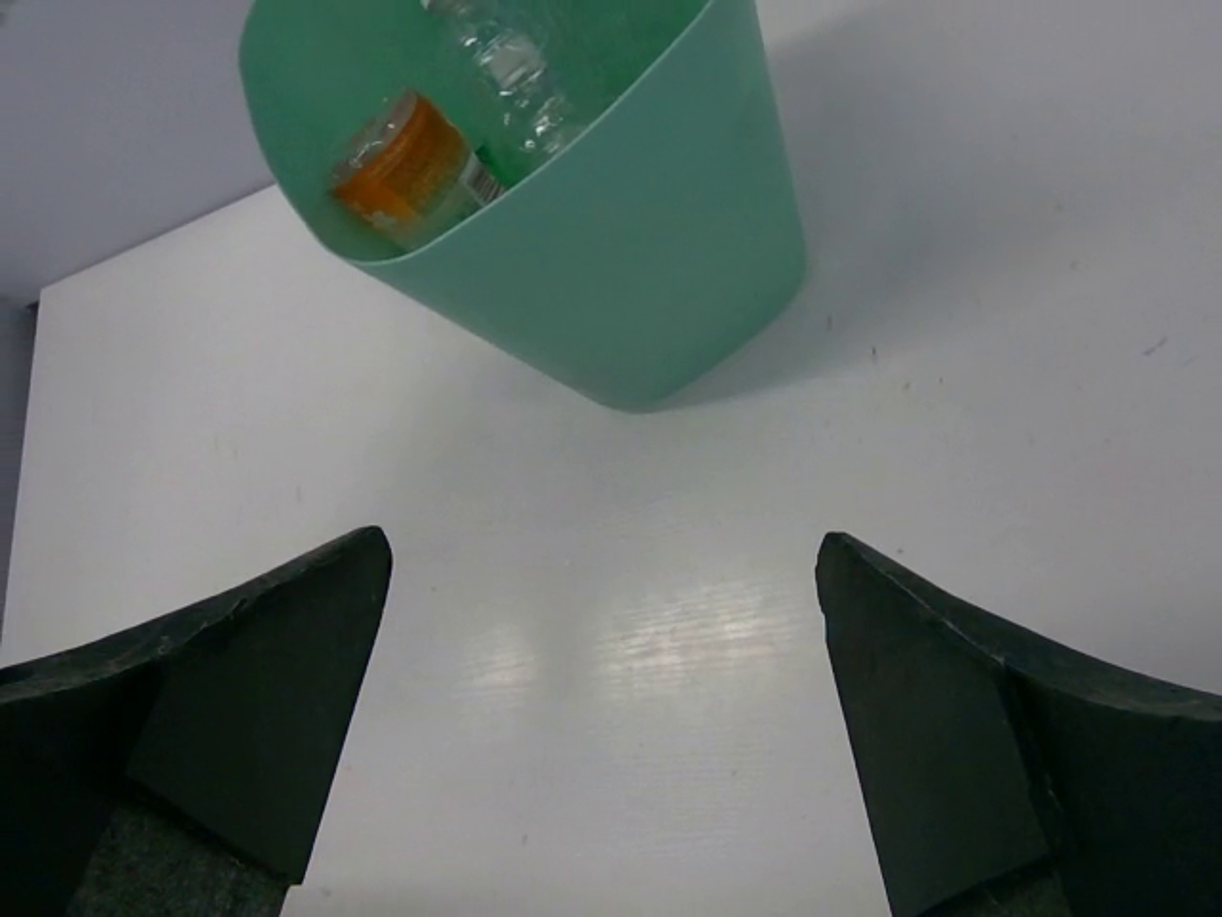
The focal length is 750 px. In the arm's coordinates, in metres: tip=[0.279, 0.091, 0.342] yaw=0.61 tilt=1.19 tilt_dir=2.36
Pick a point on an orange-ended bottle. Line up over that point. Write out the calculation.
Orange-ended bottle: at (403, 161)
Where the gripper would land: (843, 627)
Error right in the picture ~ -0.151 m
Error up in the picture ~ 0.203 m
Picture right, in the arm's axes = (cos(yaw), sin(yaw)) = (cos(0.61), sin(0.61)) = (0.820, 0.573)
Picture up, in the arm's axes = (-sin(yaw), cos(yaw)) = (-0.573, 0.820)
Move = error right * picture right + error up * picture up = -0.151 * (0.820, 0.573) + 0.203 * (-0.573, 0.820) = (-0.240, 0.080) m
New position = tip + move = (0.279, 0.091) + (-0.240, 0.080) = (0.039, 0.171) m
Distance to move = sqrt((-0.240)**2 + 0.080**2) = 0.253 m
Lined up to begin with (within 0.02 m)? 0.253 >= 0.02, so no
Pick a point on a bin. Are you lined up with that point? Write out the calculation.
Bin: at (631, 251)
Where the gripper would land: (843, 627)
Error right in the picture ~ -0.052 m
Error up in the picture ~ 0.154 m
Picture right, in the arm's axes = (cos(yaw), sin(yaw)) = (cos(0.61), sin(0.61)) = (0.820, 0.573)
Picture up, in the arm's axes = (-sin(yaw), cos(yaw)) = (-0.573, 0.820)
Move = error right * picture right + error up * picture up = -0.052 * (0.820, 0.573) + 0.154 * (-0.573, 0.820) = (-0.131, 0.096) m
New position = tip + move = (0.279, 0.091) + (-0.131, 0.096) = (0.148, 0.187) m
Distance to move = sqrt((-0.131)**2 + 0.096**2) = 0.162 m
Lined up (within 0.02 m)? 0.162 >= 0.02, so no
